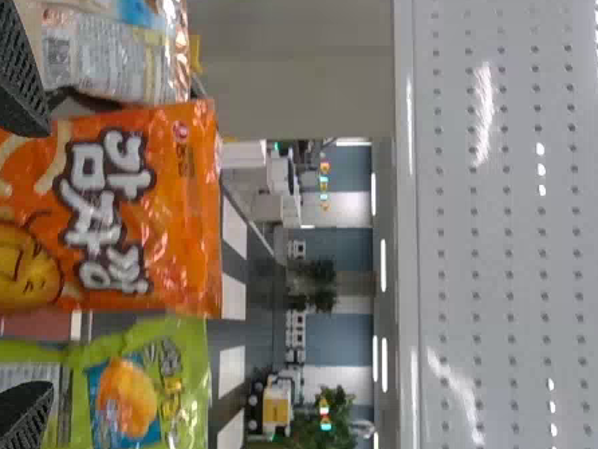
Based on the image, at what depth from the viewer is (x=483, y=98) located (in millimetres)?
429

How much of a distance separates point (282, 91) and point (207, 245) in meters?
1.696

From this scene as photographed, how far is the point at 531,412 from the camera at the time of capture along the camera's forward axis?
1.272 ft

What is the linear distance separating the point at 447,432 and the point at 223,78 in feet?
5.620

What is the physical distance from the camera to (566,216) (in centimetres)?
41.2

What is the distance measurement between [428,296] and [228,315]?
6091 millimetres

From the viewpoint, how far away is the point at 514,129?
0.424m

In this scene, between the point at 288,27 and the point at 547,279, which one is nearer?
the point at 547,279

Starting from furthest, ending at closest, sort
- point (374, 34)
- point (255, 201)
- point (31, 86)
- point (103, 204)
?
1. point (255, 201)
2. point (374, 34)
3. point (103, 204)
4. point (31, 86)

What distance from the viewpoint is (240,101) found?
6.901 feet

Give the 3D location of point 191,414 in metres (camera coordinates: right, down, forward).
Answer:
(-0.081, 0.143, 0.383)

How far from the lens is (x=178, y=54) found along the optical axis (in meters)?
0.428

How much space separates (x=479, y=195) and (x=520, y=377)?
139 millimetres

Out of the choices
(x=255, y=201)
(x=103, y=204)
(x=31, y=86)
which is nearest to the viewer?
(x=31, y=86)

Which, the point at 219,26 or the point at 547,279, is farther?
the point at 219,26

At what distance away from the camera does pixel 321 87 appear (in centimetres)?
199.1

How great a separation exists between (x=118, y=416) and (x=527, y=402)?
293 millimetres

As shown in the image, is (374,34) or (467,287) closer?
(467,287)

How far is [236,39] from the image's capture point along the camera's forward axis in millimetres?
1765

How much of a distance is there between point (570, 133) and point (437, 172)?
0.105m

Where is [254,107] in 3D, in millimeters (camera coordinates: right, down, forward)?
(-185, -471, 2161)

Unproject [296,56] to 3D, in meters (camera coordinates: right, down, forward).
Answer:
(-0.010, -0.546, 1.763)

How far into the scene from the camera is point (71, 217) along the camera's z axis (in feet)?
1.174
